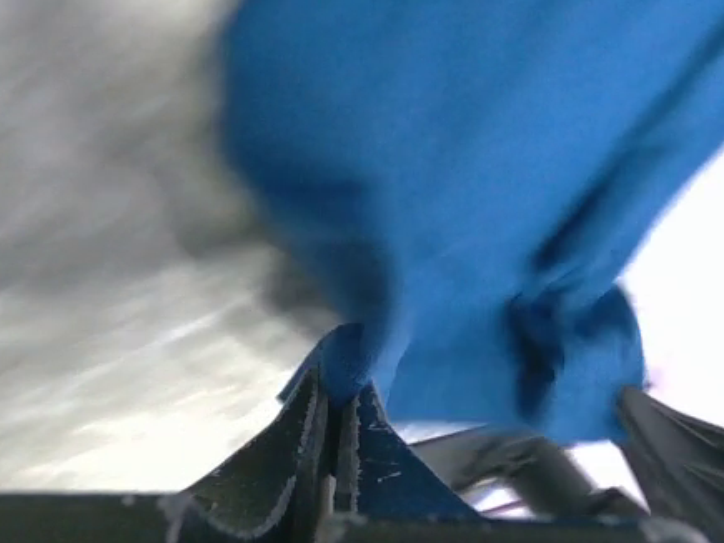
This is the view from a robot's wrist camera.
Looking through the camera, the surface at (170, 182) is about 14.3 centimeters away.
The surface at (237, 287) and the surface at (170, 182) sit about 4.6 centimeters from each other.
Going straight from the surface at (501, 273) to the surface at (571, 422) covers 7.4 centimeters.
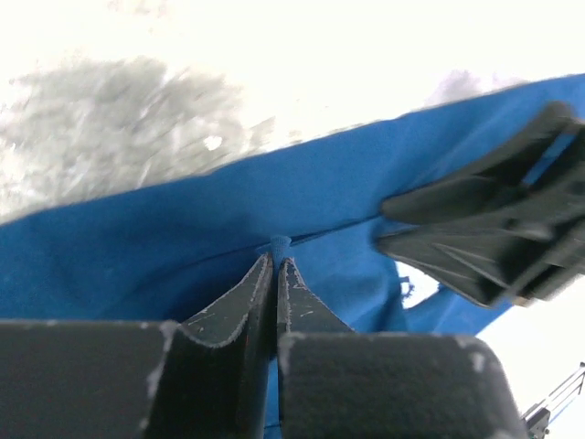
Looking through the camera, the surface at (46, 122) is about 14.2 centimeters away.
The surface at (559, 402) and the surface at (27, 191) sit about 91.0 centimeters from each other.
Going straight from the surface at (563, 422) to the surface at (46, 122) covers 104.4 centimeters.
